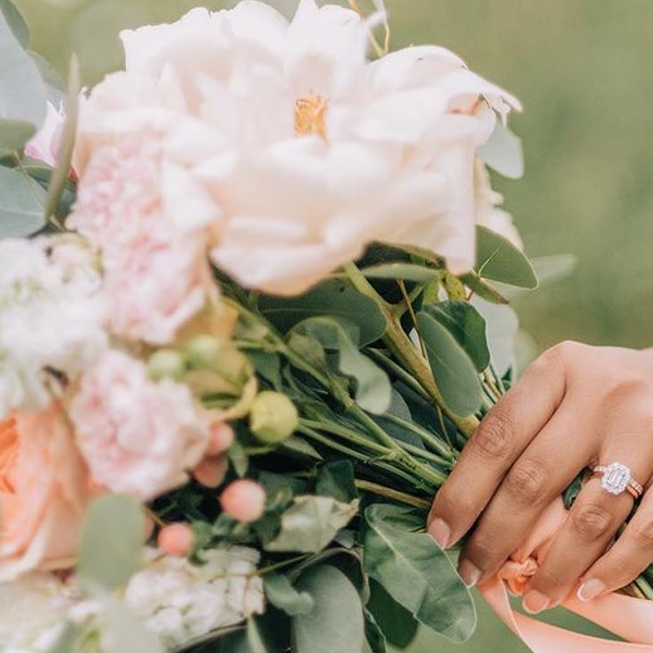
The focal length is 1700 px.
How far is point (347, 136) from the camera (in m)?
0.531
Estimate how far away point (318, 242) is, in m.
0.519
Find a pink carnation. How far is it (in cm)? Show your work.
Pixel: (141, 241)
Opposite edges: (114, 143), (169, 339)
Size in pixels = √((169 − 114)² + (339 − 143)²) = 204 px
True size ≈ 6.2 cm
Distance = focal length × true size ÷ size in pixels = 1700 × 6.2 ÷ 204 = 51.7 cm
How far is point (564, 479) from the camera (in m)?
0.653
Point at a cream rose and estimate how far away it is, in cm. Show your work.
Pixel: (300, 138)
Opposite edges: (92, 92), (474, 175)
Size in pixels = √((474 − 92)² + (175 − 92)²) = 391 px
True size ≈ 12.4 cm
Distance = focal length × true size ÷ size in pixels = 1700 × 12.4 ÷ 391 = 53.9 cm
